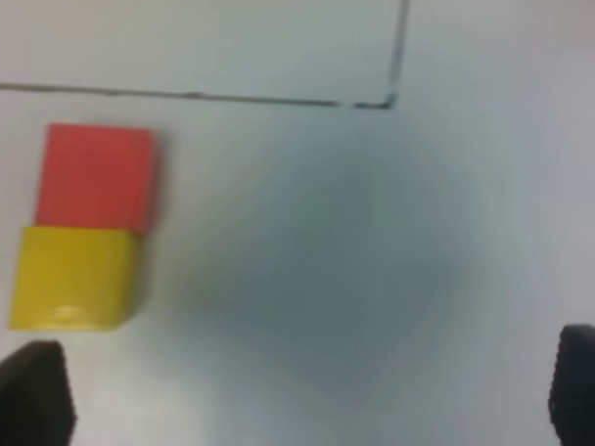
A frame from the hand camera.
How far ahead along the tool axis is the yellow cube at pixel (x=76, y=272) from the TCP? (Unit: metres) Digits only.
0.11
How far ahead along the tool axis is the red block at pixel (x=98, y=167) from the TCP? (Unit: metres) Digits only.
0.14
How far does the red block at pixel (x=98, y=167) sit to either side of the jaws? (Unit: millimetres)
left by 76
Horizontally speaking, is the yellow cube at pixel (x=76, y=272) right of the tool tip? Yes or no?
no
